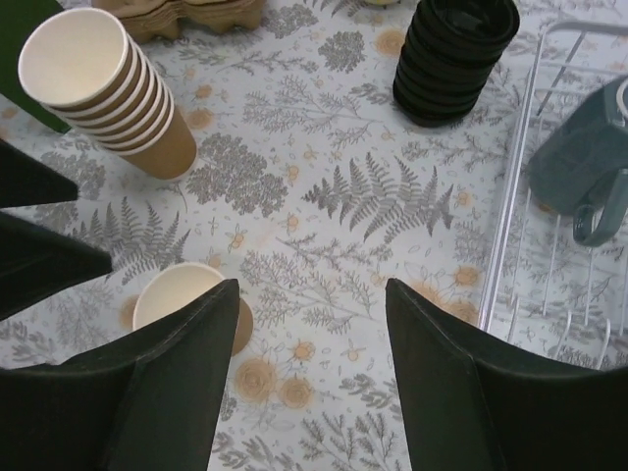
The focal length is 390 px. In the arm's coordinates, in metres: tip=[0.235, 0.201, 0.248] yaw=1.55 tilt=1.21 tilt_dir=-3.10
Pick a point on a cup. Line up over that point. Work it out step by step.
Cup: pixel (186, 280)
Where the gripper would land: (353, 338)
Error right in the picture ≈ -0.132 m
Error up in the picture ≈ 0.041 m
Picture right, in the arm's axes = (cos(yaw), sin(yaw)) = (cos(1.55), sin(1.55)) = (0.021, 1.000)
Picture up, in the arm's axes = (-sin(yaw), cos(yaw)) = (-1.000, 0.021)
Move = error right * picture right + error up * picture up = -0.132 * (0.021, 1.000) + 0.041 * (-1.000, 0.021) = (-0.044, -0.131) m
Goal = tip + move = (0.235, 0.201) + (-0.044, -0.131) = (0.191, 0.070) m
Length of the move = sqrt((-0.044)^2 + (-0.131)^2) = 0.138 m
Lined up to begin with (within 0.02 m)? 0.138 >= 0.02, so no
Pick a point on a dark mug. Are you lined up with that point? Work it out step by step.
Dark mug: pixel (579, 169)
Where the gripper would land: (353, 338)
Error right in the picture ≈ 0.188 m
Error up in the picture ≈ 0.121 m
Picture right, in the arm's axes = (cos(yaw), sin(yaw)) = (cos(1.55), sin(1.55)) = (0.021, 1.000)
Picture up, in the arm's axes = (-sin(yaw), cos(yaw)) = (-1.000, 0.021)
Move = error right * picture right + error up * picture up = 0.188 * (0.021, 1.000) + 0.121 * (-1.000, 0.021) = (-0.117, 0.191) m
Goal = tip + move = (0.235, 0.201) + (-0.117, 0.191) = (0.118, 0.392) m
Length of the move = sqrt((-0.117)^2 + 0.191^2) = 0.224 m
Lined up (within 0.02 m)? 0.224 >= 0.02, so no
